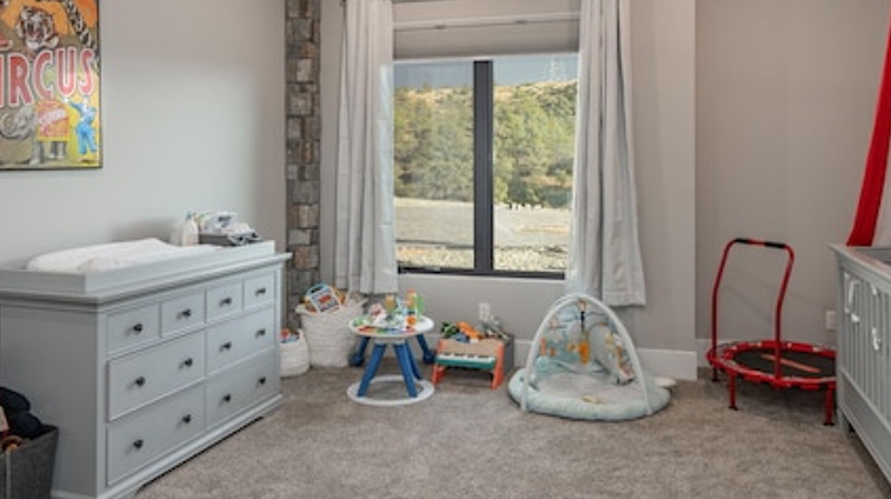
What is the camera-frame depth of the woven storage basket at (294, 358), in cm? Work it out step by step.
Edges: (294, 333), (294, 376)
True size across the view ≈ 24.4 cm
Apparent size = 376 - 333 = 43 px
Focal length ≈ 730 px
Depth = focal length × true size / apparent size = 730 × 24.4 / 43 = 414.2 cm
